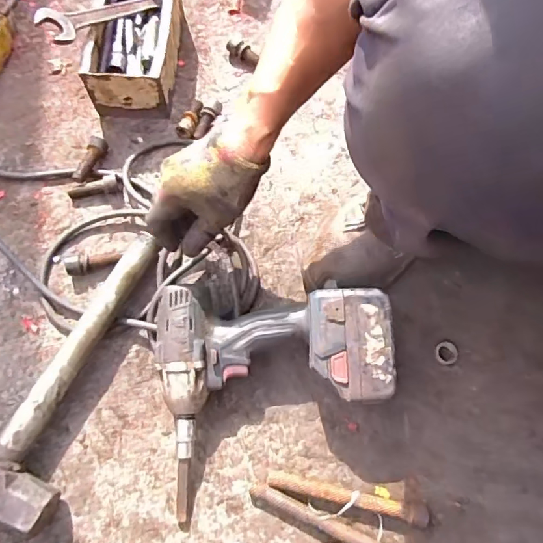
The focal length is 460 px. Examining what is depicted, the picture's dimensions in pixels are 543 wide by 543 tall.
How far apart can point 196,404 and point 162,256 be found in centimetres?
17.7

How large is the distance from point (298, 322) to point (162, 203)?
0.606 feet

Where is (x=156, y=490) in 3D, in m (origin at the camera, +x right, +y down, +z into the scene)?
(-0.121, 0.229, 0.489)

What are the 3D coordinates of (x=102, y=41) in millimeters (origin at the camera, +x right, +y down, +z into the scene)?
(-230, -314, 627)

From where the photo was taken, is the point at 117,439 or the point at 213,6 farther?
the point at 213,6

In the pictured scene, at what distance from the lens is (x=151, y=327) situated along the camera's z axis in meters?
0.529

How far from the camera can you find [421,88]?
0.166 m

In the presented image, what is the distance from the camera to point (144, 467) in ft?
1.631

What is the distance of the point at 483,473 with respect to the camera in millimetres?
504

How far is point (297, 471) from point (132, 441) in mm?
182

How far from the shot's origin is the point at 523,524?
48.5cm

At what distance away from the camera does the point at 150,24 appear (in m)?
0.651

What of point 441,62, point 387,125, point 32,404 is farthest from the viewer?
point 32,404

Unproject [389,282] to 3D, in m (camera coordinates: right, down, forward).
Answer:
(0.146, 0.014, 0.572)

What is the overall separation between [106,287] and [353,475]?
34.2 centimetres

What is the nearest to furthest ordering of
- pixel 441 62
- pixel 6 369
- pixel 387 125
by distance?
pixel 441 62, pixel 387 125, pixel 6 369

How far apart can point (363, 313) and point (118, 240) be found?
0.321 m

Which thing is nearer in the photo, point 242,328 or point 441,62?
point 441,62

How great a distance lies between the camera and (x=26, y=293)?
0.557 meters

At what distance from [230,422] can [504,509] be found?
305mm

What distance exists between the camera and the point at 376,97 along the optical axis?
0.190 m

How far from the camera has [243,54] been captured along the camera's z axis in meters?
0.678

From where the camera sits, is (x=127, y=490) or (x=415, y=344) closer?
(x=127, y=490)
